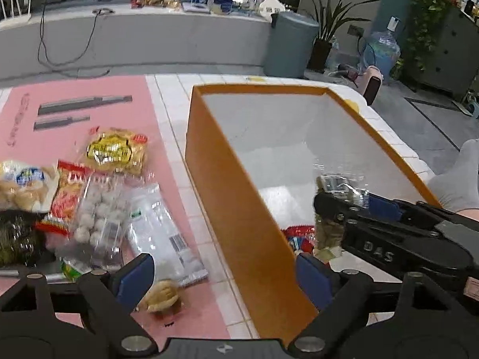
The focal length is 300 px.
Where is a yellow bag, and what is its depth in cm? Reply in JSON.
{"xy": [116, 151], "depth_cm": 35.2}
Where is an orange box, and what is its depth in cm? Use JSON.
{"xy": [242, 216], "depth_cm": 25.1}
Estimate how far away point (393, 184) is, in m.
0.321
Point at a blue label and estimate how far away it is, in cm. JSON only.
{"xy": [31, 175], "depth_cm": 29.3}
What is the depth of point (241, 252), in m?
0.266
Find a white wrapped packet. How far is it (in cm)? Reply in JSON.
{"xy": [159, 232], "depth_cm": 30.5}
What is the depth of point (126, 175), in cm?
32.4
